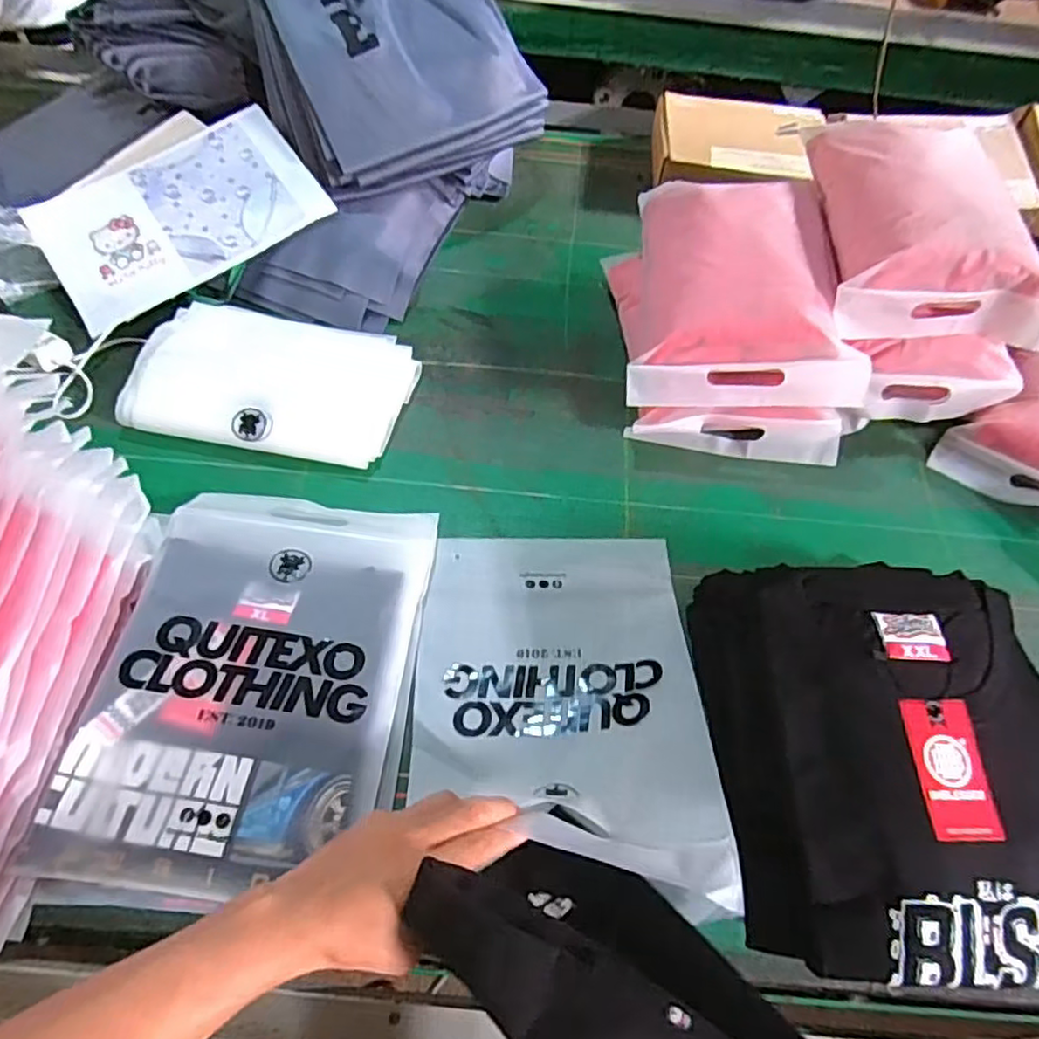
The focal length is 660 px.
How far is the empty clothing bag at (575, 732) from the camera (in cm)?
55.6
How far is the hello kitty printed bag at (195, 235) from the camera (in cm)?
83.1
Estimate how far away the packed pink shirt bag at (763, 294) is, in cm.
74.3
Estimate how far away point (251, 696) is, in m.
0.537
